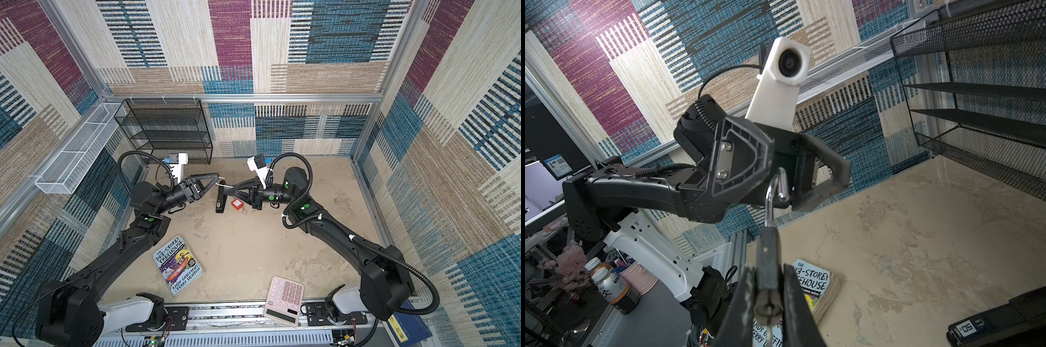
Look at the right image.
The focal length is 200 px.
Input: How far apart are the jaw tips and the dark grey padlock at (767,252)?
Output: 13 millimeters
